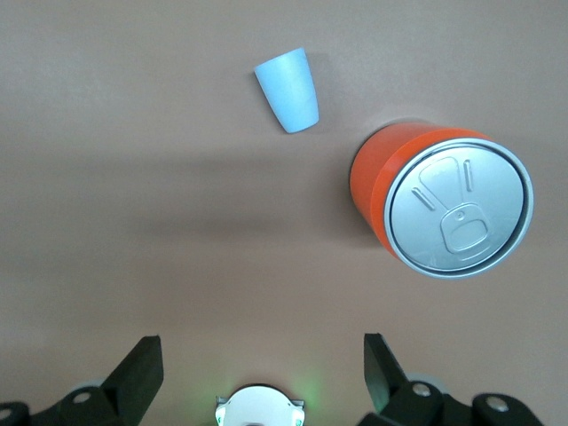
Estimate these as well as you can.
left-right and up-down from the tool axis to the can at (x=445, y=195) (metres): right: 0.19; up: 0.06
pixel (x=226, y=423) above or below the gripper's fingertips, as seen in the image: below
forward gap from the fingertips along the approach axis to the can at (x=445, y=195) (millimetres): 217
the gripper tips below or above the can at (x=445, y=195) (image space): below
